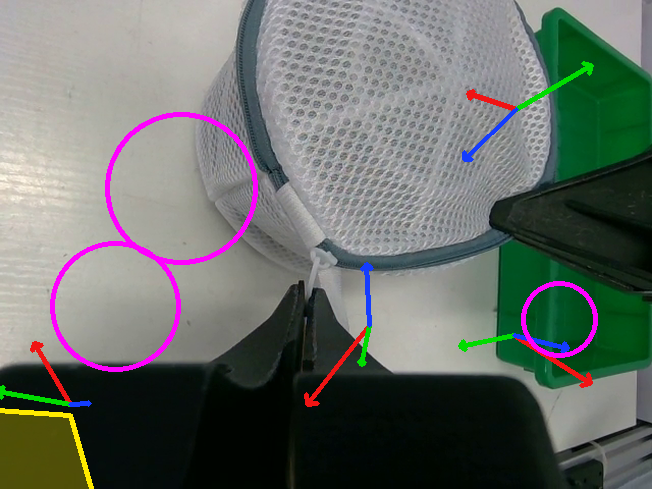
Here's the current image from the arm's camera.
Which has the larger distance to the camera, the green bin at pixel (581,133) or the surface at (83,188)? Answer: The green bin at pixel (581,133)
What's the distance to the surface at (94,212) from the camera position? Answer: 0.228 m
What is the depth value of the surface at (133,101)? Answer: 0.240 m
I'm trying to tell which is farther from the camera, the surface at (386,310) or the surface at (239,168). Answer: The surface at (386,310)
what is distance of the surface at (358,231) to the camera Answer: 0.154 m
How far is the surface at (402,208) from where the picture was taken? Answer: 0.160 m
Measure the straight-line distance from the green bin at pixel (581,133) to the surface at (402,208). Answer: 0.501 m
